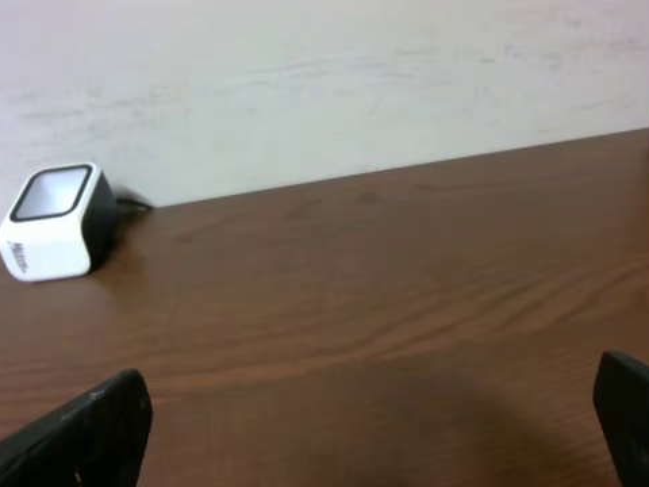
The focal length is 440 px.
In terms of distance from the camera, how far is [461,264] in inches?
15.68

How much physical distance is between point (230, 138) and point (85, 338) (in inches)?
11.55

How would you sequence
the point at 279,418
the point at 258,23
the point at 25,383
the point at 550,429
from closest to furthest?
the point at 550,429 → the point at 279,418 → the point at 25,383 → the point at 258,23

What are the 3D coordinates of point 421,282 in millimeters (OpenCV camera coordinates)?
(87, 34, 386)

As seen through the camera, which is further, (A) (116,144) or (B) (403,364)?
(A) (116,144)

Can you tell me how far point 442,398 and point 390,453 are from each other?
5.1 cm

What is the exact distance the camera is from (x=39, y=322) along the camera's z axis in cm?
41.8

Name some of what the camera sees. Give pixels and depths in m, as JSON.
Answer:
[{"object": "scanner", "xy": [58, 219], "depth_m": 0.459}, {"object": "pale wall", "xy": [340, 68], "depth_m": 0.535}]

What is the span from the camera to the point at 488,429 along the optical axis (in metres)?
0.255

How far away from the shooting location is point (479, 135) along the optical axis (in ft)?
1.935

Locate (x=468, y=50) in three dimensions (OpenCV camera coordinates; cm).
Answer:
(18.1, -24.1, 53.3)

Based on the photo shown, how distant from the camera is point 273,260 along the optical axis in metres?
0.452

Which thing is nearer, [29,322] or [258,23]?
[29,322]

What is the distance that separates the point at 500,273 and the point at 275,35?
368 mm

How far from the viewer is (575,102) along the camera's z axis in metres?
0.574

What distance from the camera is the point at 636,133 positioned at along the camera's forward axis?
1.976ft

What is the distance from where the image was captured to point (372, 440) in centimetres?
26.3

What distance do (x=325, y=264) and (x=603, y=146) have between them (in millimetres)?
442
